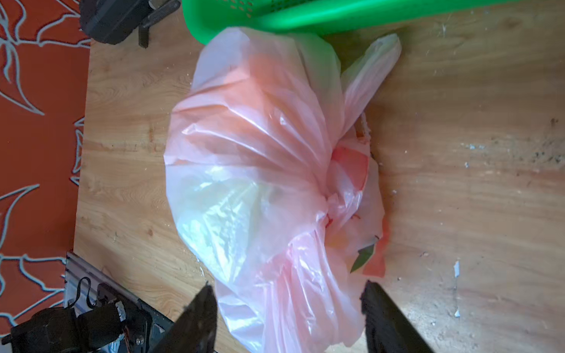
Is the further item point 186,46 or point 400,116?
point 186,46

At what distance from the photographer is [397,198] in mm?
244

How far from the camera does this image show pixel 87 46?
69.9cm

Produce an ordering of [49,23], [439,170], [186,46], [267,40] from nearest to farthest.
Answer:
[267,40] < [439,170] < [186,46] < [49,23]

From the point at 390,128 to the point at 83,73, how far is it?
0.825m

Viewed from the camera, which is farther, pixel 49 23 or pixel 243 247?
pixel 49 23

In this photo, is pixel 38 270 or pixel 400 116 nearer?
pixel 400 116

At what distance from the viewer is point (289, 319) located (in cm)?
16.9

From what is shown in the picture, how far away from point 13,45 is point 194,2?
2.109 ft

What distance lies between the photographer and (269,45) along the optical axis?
0.187 metres

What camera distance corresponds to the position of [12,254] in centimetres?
64.7

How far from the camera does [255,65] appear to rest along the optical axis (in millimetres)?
176

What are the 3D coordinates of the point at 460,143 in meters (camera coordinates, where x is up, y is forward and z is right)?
(0.027, 0.213, 0.154)

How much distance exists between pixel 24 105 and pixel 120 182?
0.326m

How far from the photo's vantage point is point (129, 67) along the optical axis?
1.806 feet

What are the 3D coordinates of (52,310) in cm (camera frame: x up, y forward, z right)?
(-20.5, 45.8, -37.8)

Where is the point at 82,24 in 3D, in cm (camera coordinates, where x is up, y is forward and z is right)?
(29.5, 52.2, -41.4)

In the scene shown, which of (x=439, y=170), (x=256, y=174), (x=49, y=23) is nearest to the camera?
(x=256, y=174)

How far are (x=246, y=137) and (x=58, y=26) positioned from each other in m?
0.808

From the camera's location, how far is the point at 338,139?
20.7cm

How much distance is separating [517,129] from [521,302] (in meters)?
0.123

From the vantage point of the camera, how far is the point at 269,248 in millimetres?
170

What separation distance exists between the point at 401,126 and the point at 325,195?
0.116 m
